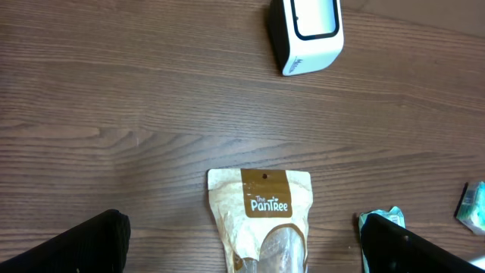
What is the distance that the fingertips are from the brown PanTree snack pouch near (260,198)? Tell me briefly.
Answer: Distance is 22.5 cm.
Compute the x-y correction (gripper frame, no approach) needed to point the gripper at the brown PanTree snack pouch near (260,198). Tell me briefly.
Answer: You'd move 2.1 cm right and 13.6 cm down.
